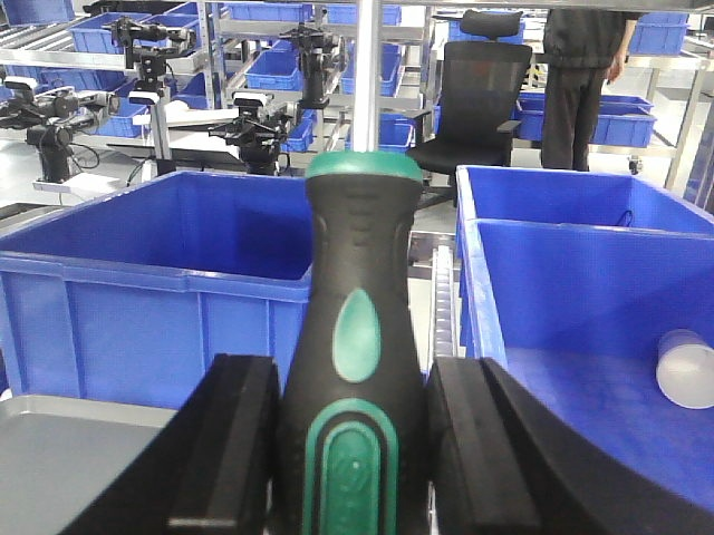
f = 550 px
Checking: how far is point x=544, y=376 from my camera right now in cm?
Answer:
64.8 centimetres
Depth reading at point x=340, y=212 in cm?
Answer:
11.0 centimetres
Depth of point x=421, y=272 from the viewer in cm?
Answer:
113.8 centimetres
